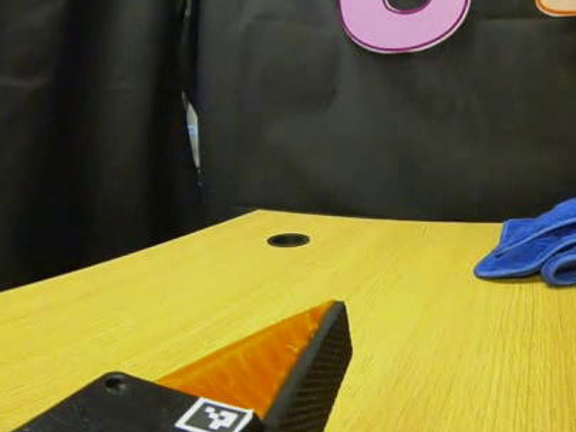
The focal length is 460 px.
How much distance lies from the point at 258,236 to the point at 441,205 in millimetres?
310

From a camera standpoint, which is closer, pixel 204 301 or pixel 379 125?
pixel 204 301

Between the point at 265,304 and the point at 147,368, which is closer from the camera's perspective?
the point at 147,368

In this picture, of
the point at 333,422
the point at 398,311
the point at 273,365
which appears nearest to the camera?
the point at 273,365

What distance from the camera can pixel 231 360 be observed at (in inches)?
4.97

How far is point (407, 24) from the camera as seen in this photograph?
26.17 inches

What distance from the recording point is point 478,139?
66.4 centimetres

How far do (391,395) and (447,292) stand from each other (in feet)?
0.579

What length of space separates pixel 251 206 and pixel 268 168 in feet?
0.281

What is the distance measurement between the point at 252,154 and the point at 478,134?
393 mm

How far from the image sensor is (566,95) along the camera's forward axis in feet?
1.839

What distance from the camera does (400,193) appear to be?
759mm

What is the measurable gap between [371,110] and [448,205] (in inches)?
8.85

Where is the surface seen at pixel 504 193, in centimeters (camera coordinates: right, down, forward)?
(34.2, -3.3, 66.9)

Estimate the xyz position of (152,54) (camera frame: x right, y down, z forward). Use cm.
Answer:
(-25.8, -29.3, 74.6)

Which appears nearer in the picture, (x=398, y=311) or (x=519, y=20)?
(x=398, y=311)

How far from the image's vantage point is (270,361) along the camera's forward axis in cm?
12.5

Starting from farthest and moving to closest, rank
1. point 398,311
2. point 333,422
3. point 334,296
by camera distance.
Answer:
point 334,296 → point 398,311 → point 333,422

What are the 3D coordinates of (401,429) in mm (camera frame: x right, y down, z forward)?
(49, 142, 234)

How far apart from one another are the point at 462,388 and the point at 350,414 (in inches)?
2.86

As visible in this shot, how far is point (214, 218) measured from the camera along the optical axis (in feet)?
2.797

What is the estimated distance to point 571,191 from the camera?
23.95 inches

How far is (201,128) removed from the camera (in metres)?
0.812
